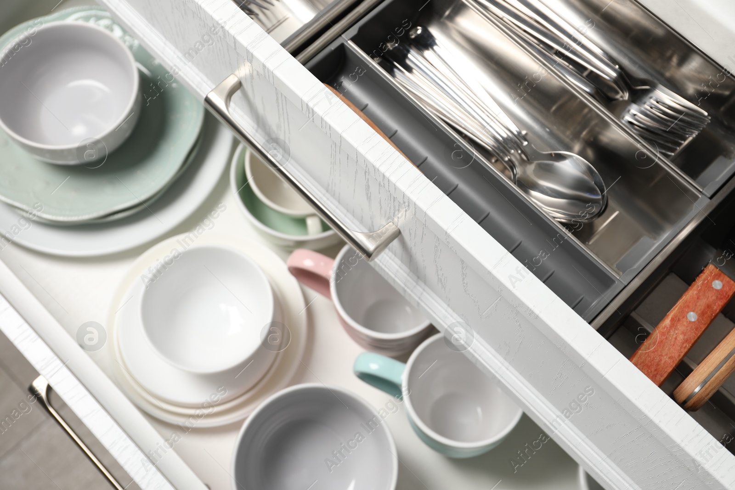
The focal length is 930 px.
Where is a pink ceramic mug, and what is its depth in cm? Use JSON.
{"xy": [362, 300], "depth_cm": 76.6}
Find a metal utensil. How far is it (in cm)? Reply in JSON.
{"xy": [497, 131], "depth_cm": 68.5}
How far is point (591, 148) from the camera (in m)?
0.686
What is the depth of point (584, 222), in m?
0.674
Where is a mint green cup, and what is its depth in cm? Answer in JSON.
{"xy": [444, 398], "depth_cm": 73.7}
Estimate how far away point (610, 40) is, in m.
0.696
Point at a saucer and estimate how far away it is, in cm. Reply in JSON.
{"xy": [200, 396], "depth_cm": 70.9}
